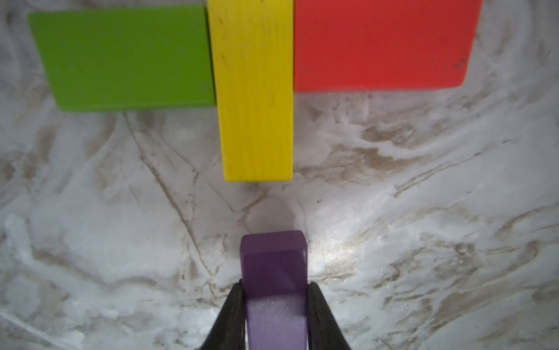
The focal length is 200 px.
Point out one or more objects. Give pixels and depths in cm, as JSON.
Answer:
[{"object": "yellow block", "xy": [255, 90], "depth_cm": 7.1}, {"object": "purple block", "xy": [272, 257], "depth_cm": 8.4}, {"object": "green block", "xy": [127, 57], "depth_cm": 6.9}]

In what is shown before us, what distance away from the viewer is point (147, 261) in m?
0.111

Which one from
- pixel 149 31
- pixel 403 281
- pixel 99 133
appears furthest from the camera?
pixel 403 281

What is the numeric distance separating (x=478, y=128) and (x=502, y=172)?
26mm

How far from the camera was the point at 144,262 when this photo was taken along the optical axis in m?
0.111

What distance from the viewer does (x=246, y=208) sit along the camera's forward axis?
0.101 metres

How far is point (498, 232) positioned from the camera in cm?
10.3

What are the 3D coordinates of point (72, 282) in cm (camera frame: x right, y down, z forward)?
(-12.1, 5.6, 11.6)

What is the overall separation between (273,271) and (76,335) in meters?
0.151

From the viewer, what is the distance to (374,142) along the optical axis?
0.295 feet

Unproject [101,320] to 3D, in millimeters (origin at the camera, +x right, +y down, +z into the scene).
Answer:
(-112, 83, 125)

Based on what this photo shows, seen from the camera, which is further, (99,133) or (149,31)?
(99,133)

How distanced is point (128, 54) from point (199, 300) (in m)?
0.120

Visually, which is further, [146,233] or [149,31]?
[146,233]

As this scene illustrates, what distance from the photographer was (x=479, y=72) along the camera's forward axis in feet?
0.266

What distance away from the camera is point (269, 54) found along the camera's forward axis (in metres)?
0.068

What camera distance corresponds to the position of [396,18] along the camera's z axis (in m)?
0.064

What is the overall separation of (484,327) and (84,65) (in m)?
0.240
